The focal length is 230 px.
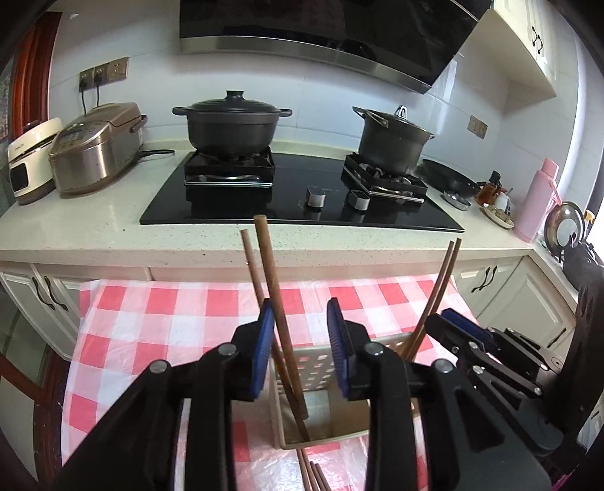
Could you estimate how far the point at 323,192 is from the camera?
459 mm

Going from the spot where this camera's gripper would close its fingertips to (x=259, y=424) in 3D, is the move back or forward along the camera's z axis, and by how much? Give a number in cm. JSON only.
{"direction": "forward", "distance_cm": 9.8}

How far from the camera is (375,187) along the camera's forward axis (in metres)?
0.59

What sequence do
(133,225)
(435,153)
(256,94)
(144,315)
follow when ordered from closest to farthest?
1. (144,315)
2. (133,225)
3. (256,94)
4. (435,153)

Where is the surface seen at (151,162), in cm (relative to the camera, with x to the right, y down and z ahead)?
(-48.1, -27.7, 59.9)

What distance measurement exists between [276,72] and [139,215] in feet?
2.14

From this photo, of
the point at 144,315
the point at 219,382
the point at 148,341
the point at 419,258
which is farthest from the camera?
the point at 419,258

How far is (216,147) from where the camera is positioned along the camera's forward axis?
1.515 ft

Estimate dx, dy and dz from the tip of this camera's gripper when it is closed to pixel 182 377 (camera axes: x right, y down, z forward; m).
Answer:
(-0.042, 0.012, -0.064)

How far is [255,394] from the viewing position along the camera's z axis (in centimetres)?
6.8

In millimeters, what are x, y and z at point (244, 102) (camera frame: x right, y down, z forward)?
(-129, -328, 441)

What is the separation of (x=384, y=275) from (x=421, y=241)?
0.370 feet

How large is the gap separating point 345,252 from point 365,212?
0.16 metres

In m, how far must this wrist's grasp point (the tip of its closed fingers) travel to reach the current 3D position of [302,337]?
0.24

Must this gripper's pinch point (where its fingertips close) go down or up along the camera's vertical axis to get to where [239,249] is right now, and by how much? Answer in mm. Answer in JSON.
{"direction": "up", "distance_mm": 34}

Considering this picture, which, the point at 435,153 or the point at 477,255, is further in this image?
the point at 435,153

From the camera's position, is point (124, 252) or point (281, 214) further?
point (281, 214)

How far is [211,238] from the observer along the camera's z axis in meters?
0.35

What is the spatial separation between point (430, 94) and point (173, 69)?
1054 mm

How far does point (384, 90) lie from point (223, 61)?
2.034 feet

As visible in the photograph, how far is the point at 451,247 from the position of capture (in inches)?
7.32

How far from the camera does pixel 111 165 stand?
434 mm

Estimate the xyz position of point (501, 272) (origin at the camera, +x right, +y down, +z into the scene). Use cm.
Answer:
(84.0, 10.0, 70.5)

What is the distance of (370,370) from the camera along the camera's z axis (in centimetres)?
7.4

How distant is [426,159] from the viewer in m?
0.91

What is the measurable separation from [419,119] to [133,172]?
1.13 m

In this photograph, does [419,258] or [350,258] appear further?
[419,258]
